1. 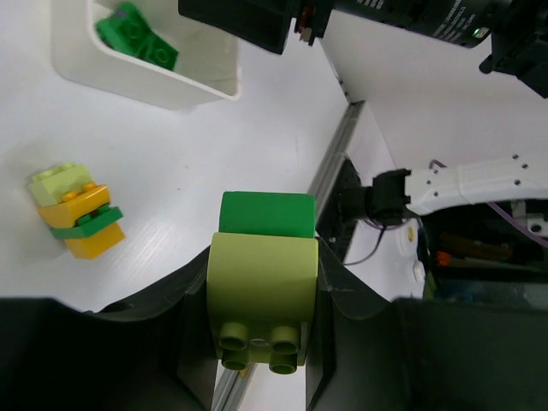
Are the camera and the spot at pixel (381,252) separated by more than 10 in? Yes
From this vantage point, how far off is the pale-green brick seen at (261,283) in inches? 3.9 in
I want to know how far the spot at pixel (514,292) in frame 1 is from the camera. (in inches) 149.4 in
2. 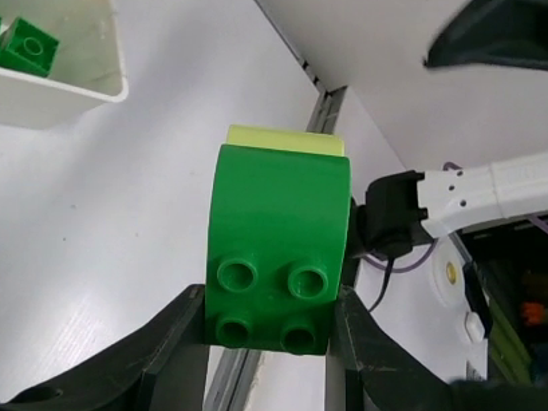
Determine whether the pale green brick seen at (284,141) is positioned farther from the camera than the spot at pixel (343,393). Yes
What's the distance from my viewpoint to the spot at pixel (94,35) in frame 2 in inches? 15.5 in
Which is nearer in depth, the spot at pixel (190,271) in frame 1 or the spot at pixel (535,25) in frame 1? The spot at pixel (190,271) in frame 1
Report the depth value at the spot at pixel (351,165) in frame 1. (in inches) 26.6 in
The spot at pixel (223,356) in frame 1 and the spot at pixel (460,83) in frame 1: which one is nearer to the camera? The spot at pixel (223,356) in frame 1
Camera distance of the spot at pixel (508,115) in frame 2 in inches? 31.7 in
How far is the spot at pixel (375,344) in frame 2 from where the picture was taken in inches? 3.9 in
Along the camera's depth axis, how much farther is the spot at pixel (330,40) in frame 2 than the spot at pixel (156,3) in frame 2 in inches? 9.0 in
